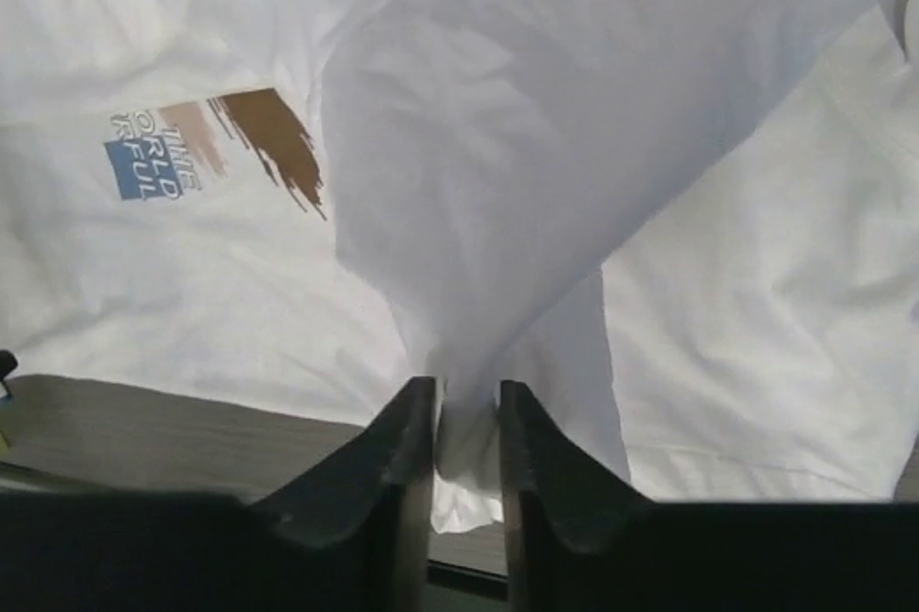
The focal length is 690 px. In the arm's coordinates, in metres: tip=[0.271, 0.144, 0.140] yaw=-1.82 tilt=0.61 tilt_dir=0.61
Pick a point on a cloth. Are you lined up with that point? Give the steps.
Cloth: at (513, 67)
Where the gripper would land, going straight down: (522, 329)
Gap right in the picture: about -0.041 m
Gap up in the picture: about 0.048 m
Picture right, in the arm's axes = (cos(yaw), sin(yaw)) = (cos(-1.82), sin(-1.82)) = (-0.247, -0.969)
Picture up, in the arm's axes = (-sin(yaw), cos(yaw)) = (0.969, -0.247)
Move = gap right * picture right + gap up * picture up = -0.041 * (-0.247, -0.969) + 0.048 * (0.969, -0.247) = (0.057, 0.028) m
Target = tip + move = (0.271, 0.144) + (0.057, 0.028) = (0.328, 0.172) m
Length of the move = sqrt(0.057^2 + 0.028^2) = 0.064 m
Lined up (within 0.02 m)? 0.064 >= 0.02, so no
